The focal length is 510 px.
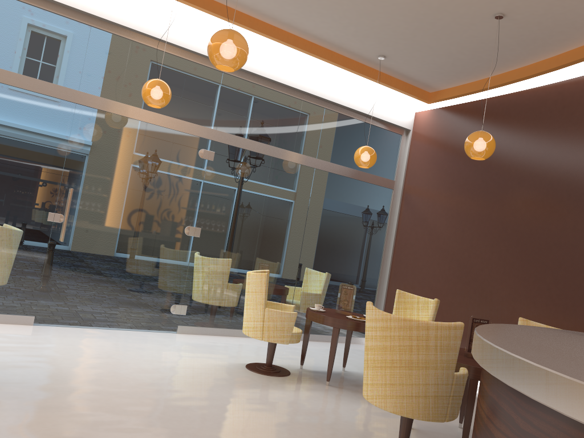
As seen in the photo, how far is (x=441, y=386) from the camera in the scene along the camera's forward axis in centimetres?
327

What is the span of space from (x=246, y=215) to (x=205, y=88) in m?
1.72

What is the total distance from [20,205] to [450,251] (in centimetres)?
544

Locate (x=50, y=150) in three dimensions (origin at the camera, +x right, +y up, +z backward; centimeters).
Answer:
(-265, 75, -555)

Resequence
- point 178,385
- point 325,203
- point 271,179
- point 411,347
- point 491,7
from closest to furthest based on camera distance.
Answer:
point 411,347
point 178,385
point 491,7
point 271,179
point 325,203

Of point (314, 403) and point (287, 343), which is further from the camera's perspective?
point (287, 343)

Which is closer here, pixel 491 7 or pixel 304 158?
pixel 491 7

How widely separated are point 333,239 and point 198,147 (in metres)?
2.47

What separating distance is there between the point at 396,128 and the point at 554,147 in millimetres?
2656

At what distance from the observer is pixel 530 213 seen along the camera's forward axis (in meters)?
6.11

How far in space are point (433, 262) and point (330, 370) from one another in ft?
9.63

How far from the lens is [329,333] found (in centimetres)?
760

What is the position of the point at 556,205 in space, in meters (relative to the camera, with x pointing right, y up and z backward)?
(3.04, 0.16, -5.80)

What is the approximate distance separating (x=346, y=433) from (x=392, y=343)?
954 mm

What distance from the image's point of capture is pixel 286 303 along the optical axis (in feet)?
23.6

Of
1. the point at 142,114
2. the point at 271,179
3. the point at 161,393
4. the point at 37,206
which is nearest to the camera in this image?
the point at 161,393

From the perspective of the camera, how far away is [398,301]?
6.21 meters

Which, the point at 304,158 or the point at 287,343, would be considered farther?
the point at 304,158

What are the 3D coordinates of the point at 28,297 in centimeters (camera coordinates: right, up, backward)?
(-286, -85, -550)

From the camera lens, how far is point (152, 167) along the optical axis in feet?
20.1

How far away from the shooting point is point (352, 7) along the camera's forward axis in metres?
5.51

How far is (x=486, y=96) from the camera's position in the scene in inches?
283

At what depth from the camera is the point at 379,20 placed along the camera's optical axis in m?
5.71
